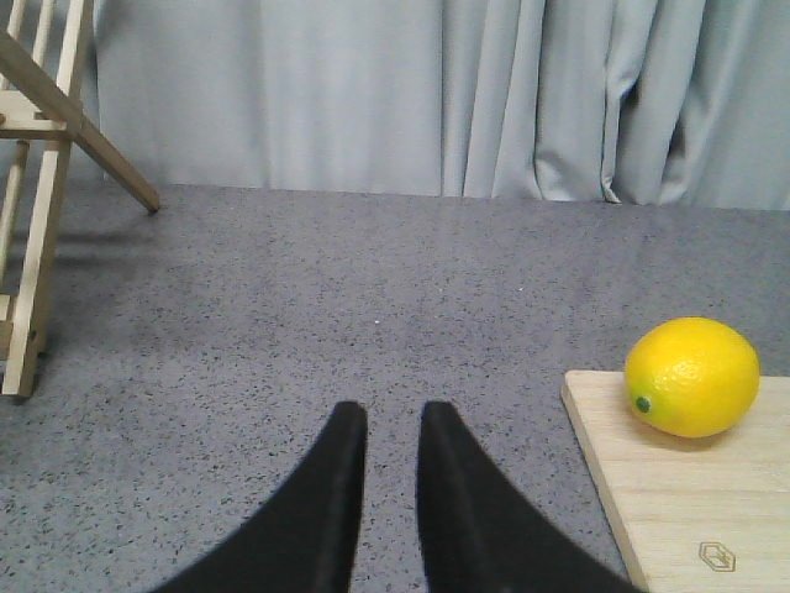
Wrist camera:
Measured left/right from the fingertips, the lemon located at (693, 370) sits 6.5 in right.
The approach depth from the fingertips to the lemon located at (693, 370) is about 7.7 in.
